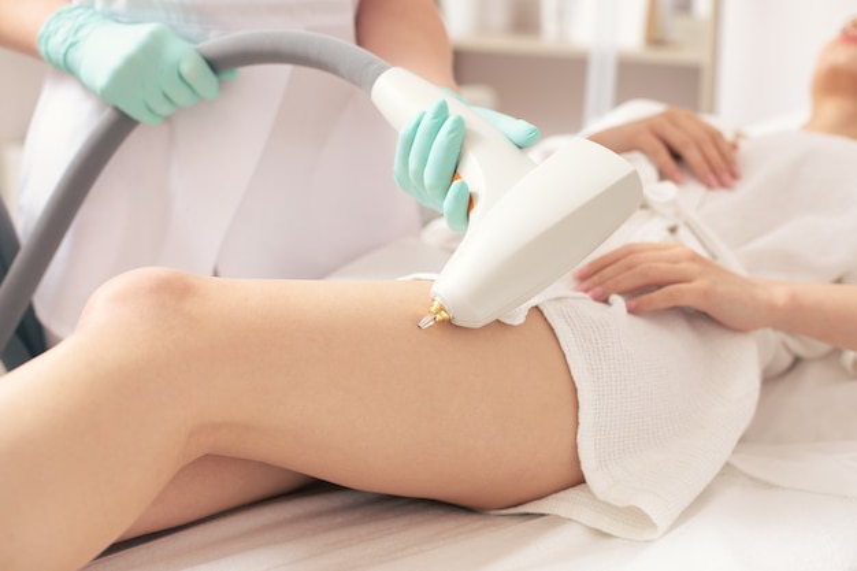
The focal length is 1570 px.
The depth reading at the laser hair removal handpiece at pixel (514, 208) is 1.34 metres.
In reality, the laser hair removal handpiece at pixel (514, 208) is 0.21 metres wide.
